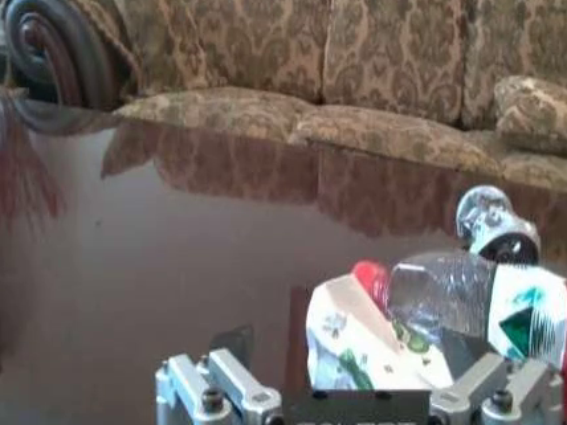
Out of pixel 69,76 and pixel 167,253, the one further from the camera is pixel 69,76.
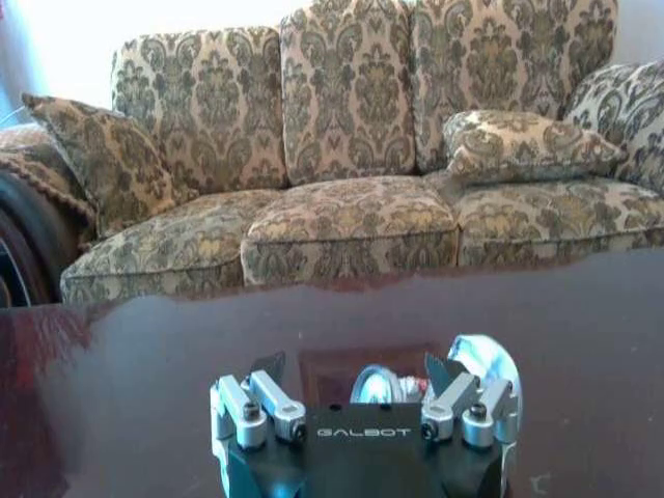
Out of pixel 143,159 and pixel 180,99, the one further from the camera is pixel 180,99.
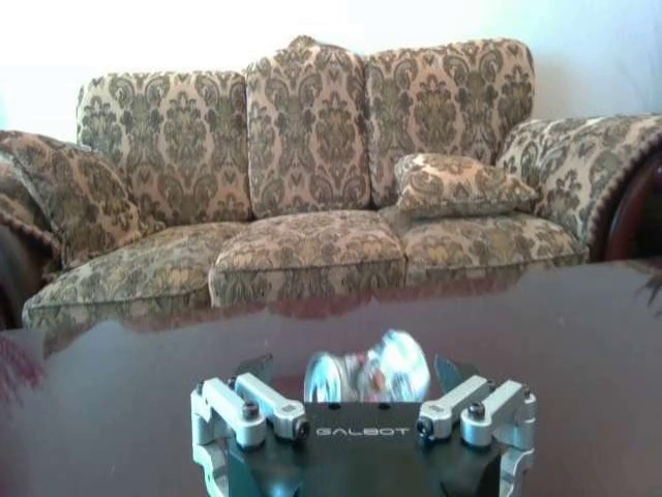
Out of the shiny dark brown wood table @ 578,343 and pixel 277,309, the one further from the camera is pixel 277,309.
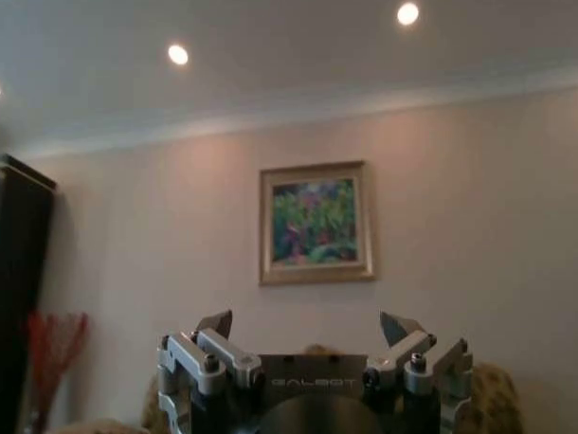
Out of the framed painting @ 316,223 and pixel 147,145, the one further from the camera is pixel 147,145.
